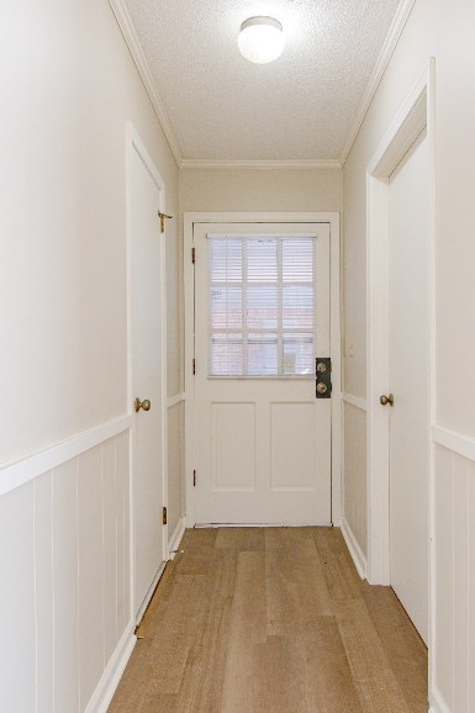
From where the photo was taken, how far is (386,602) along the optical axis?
8.28 feet

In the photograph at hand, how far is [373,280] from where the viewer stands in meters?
2.74

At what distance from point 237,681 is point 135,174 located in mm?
1948

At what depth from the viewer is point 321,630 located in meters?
2.27

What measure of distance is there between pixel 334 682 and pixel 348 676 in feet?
0.21

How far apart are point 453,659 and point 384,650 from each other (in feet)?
1.97

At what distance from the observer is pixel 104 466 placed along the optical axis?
1.86m

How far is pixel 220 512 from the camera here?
3.74 metres

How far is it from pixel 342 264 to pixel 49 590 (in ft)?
9.14

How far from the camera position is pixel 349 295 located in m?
3.43

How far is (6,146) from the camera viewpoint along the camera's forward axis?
1167 millimetres

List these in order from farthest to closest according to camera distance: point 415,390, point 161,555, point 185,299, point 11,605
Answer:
point 185,299
point 161,555
point 415,390
point 11,605

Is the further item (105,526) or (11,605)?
(105,526)

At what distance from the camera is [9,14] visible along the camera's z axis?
1.19 metres

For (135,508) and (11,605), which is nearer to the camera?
(11,605)

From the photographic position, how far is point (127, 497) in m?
2.19

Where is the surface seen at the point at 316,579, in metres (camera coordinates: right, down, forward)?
(0.39, 1.09, 2.81)

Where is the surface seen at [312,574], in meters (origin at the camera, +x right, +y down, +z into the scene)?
(0.38, 1.09, 2.88)

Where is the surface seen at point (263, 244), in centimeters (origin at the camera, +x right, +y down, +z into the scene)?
(17, -72, 372)

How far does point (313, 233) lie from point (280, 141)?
24.6 inches

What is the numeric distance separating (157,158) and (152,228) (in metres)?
0.41

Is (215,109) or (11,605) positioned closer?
(11,605)

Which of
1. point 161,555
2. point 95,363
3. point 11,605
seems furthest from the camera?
point 161,555
